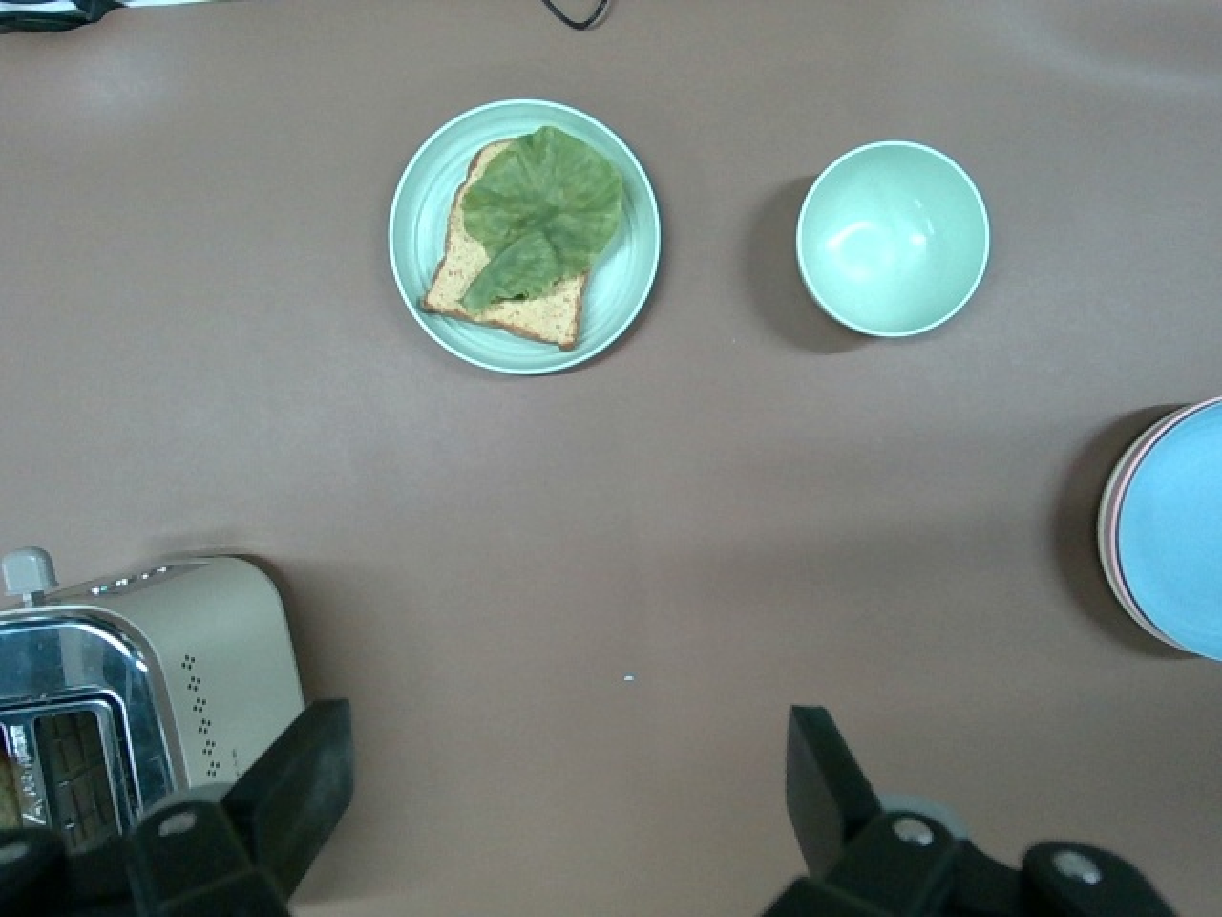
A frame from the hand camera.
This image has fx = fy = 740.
Input: teleop here, will the green bowl at (892, 220) fit between the pads at 30 centimeters open? Write 1 for yes and 0 for no.
Output: 1
Input: To pick up the leaf at (545, 205), how wide is it across, in cm?
Output: 11.3 centimeters
